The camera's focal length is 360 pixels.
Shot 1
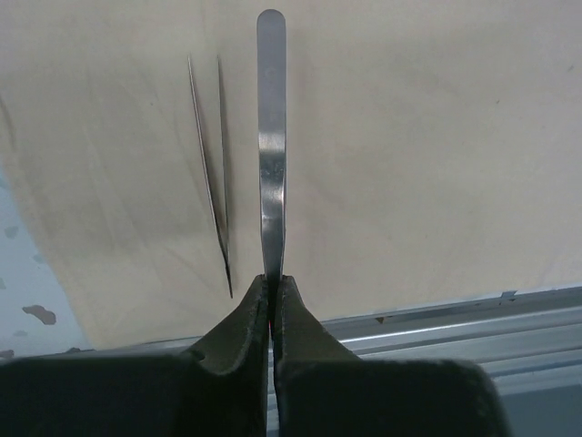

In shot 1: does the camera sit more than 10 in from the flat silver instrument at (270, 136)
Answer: no
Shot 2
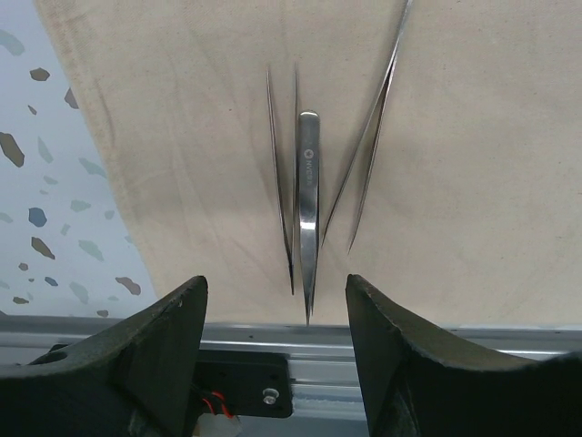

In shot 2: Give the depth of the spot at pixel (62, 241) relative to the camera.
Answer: 9.2 in
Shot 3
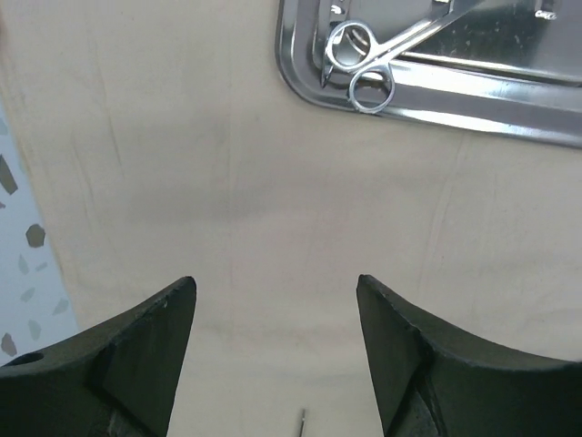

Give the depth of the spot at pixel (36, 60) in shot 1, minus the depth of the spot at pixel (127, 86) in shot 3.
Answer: -2.8 in
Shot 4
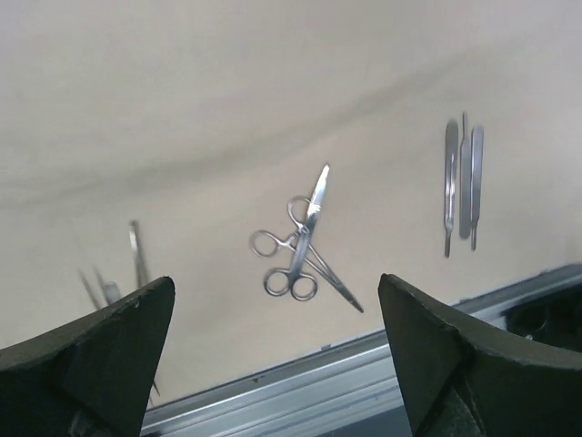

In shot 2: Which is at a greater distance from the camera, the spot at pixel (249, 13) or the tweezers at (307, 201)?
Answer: the tweezers at (307, 201)
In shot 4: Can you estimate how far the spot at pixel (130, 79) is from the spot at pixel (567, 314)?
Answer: 19.8 in
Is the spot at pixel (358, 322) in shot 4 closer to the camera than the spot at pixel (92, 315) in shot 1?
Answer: no
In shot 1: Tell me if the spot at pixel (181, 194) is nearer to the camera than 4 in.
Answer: no
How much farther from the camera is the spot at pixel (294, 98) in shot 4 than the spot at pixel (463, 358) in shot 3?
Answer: 9.2 in
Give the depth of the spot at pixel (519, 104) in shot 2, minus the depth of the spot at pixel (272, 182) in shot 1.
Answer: 0.8 in
